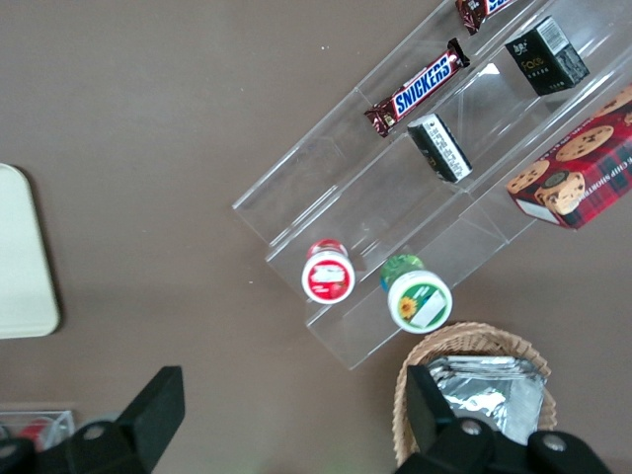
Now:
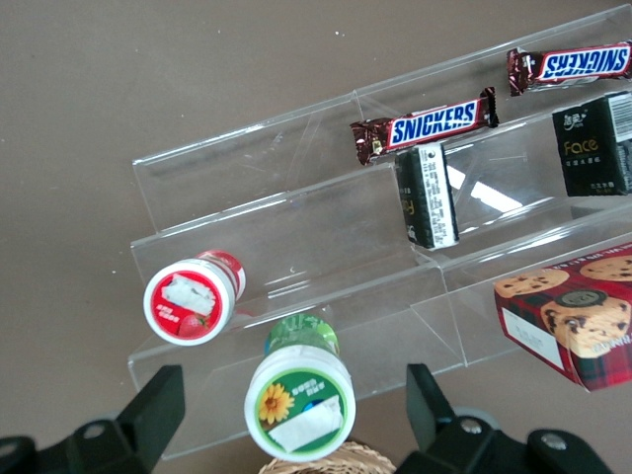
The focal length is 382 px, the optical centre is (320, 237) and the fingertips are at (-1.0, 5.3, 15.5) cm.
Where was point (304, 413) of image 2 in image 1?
[424, 305]
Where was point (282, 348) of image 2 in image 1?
[396, 279]
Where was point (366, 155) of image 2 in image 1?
[384, 129]
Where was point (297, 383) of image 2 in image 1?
[414, 292]
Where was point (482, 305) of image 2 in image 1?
[504, 200]
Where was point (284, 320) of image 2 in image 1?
[385, 264]
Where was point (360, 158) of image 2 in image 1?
[381, 133]
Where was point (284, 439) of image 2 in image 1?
[420, 322]
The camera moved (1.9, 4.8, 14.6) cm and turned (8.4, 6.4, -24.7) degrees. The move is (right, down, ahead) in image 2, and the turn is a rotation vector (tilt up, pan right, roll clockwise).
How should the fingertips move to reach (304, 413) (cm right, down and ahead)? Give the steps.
In image 1: (424, 305)
Lens distortion: small
Corrected for the turn = (424, 305) rotated by (-8.4, -6.4, 24.7) degrees = (334, 391)
Disparity in x = 334 − 304 = 30 px
Pixels from centre = 334 − 320 = 14 px
Depth = (focal length × move right − pixels from centre × move ahead) / disparity = (382 × 1.9 − 14 × 14.6) / 30 = (725.8 − 204.4) / 30 = 521.4 / 30 = 17.4 cm
Right of the camera = (x − centre x) × depth / focal length = (304 − 320) × 17.4 / 382 = -0.7 cm
Down from the camera = (y − centre y) × depth / focal length = (413 − 237) × 17.4 / 382 = 8.0 cm
From the fingertips = (right, down, depth) − fingertips = (-0.7, 8.0, 17.4) − (-1.0, 5.3, 15.5) = (0.3, 2.7, 1.9) cm
Would closing now pinch that exact spot? no
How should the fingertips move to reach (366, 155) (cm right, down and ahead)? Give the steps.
In image 1: (384, 129)
Lens distortion: small
Corrected for the turn = (384, 129) rotated by (-8.4, -6.4, 24.7) degrees = (367, 213)
Disparity in y = 213 − 155 = 58 px
Pixels from centre = 213 − 237 = -24 px
Depth = (focal length × move down − pixels from centre × move ahead) / disparity = (382 × 4.8 − (-24) × 14.6) / 58 = (1833.6 − (-350.4)) / 58 = 2184 / 58 = 37.7 cm
Right of the camera = (x − centre x) × depth / focal length = (366 − 320) × 37.7 / 382 = 4.5 cm
Down from the camera = (y − centre y) × depth / focal length = (155 − 237) × 37.7 / 382 = -8.1 cm
From the fingertips = (right, down, depth) − fingertips = (4.5, -8.1, 37.7) − (-1.0, 5.3, 15.5) = (5.5, -13.4, 22.2) cm
Would closing now pinch that exact spot? no
